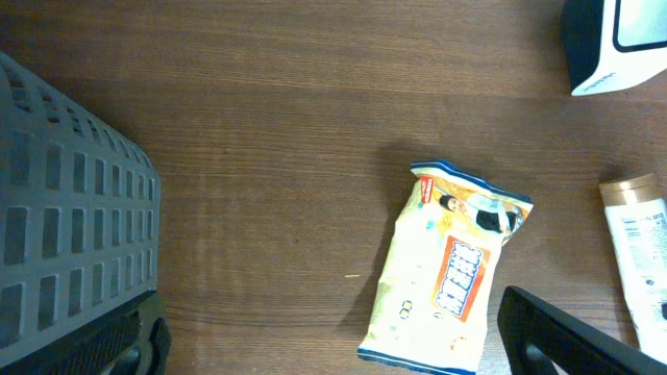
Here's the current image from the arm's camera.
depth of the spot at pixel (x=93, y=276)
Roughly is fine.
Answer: ~0.22 m.
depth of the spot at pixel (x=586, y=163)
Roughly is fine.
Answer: ~0.40 m.
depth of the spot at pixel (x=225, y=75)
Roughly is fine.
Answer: ~0.39 m.
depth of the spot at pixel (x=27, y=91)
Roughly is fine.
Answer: ~0.17 m.
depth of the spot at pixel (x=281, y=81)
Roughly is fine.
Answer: ~0.39 m.
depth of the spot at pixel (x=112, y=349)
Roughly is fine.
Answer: ~0.08 m.
